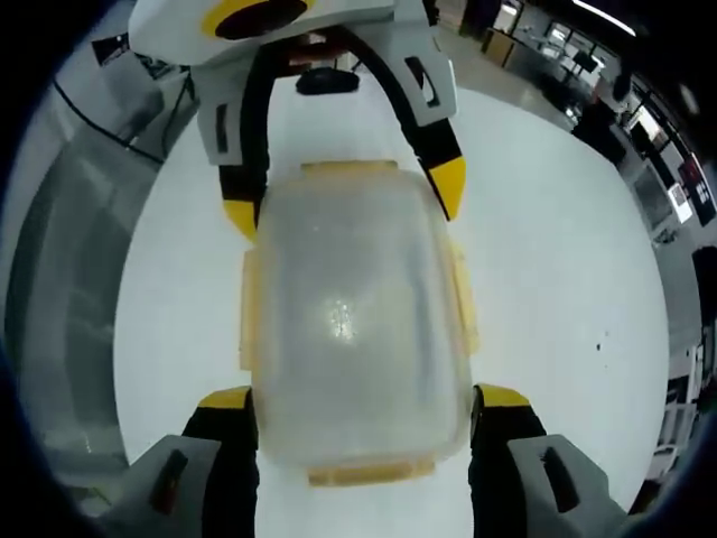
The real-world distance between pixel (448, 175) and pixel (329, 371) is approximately 11.2 cm.
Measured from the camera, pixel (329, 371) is 10.6 cm away.
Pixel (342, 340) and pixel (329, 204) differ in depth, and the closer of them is pixel (342, 340).
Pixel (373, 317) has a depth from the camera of 11.6 cm.
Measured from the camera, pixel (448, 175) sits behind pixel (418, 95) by 3.0 cm.
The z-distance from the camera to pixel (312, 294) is 11.9 cm.
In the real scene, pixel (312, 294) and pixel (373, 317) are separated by 3.3 cm, point to point.
